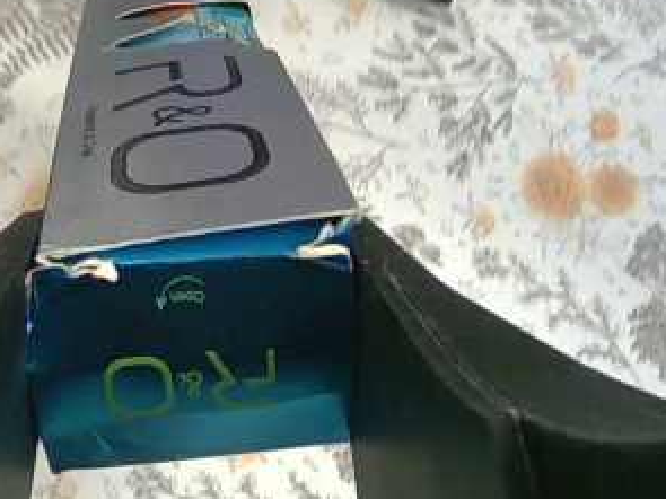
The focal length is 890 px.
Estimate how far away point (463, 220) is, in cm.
48.9
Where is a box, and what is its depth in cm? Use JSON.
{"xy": [193, 330], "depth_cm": 12.0}
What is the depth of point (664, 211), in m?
0.525
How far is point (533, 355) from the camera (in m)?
0.088
